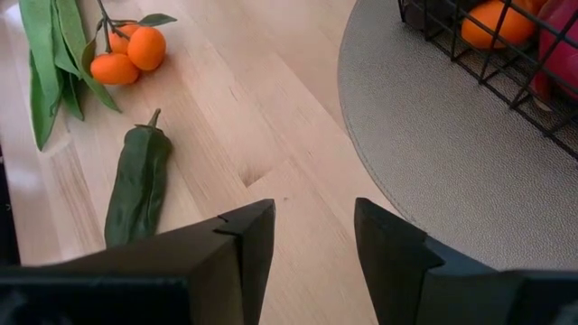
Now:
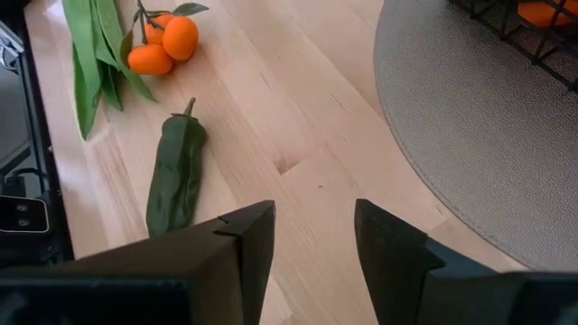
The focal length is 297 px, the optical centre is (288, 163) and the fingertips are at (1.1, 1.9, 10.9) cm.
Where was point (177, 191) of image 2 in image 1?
[139, 205]
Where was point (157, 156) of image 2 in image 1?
[119, 168]
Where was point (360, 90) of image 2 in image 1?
[326, 107]
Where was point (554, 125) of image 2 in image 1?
[499, 141]
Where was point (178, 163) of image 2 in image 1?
[141, 176]
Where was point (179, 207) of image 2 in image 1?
[140, 221]
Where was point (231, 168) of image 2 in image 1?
[197, 180]
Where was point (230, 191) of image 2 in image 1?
[195, 205]
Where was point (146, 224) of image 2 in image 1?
[104, 238]
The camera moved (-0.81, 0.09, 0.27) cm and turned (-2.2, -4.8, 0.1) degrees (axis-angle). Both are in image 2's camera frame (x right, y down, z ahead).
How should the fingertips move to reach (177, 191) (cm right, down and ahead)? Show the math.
Match in image 1: (139, 205)
Lens distortion: small
With the camera's turn undone = (139, 205) rotated by (2.2, 4.8, -0.1) degrees = (170, 192)
Parallax in x = 170 − 177 = -7 px, too small to triangulate
Depth by eye ≈ 26.5 cm
Right of the camera = (x − centre x) × depth ÷ focal length = (177 − 288) × 26.5 ÷ 297 = -9.9 cm
Down from the camera = (y − centre y) × depth ÷ focal length = (191 − 163) × 26.5 ÷ 297 = 2.5 cm
Offset = (right, down, depth) − fingertips = (-9.9, 2.5, 26.5) − (1.1, 1.9, 10.9) = (-11.0, 0.6, 15.6) cm
Would closing now pinch that exact spot? no
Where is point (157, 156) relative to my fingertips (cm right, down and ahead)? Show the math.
Match in image 1: (119, 168)
Lens distortion: small
With the camera's turn undone = (119, 168) rotated by (2.2, 4.8, -0.1) degrees = (150, 157)
Parallax in x = 150 − 157 = -7 px, too small to triangulate
Depth by eye ≈ 27.3 cm
Right of the camera = (x − centre x) × depth ÷ focal length = (157 − 288) × 27.3 ÷ 297 = -12.0 cm
Down from the camera = (y − centre y) × depth ÷ focal length = (156 − 163) × 27.3 ÷ 297 = -0.6 cm
Offset = (right, down, depth) − fingertips = (-12.0, -0.6, 27.3) − (1.1, 1.9, 10.9) = (-13.1, -2.5, 16.4) cm
Would closing now pinch that exact spot? no
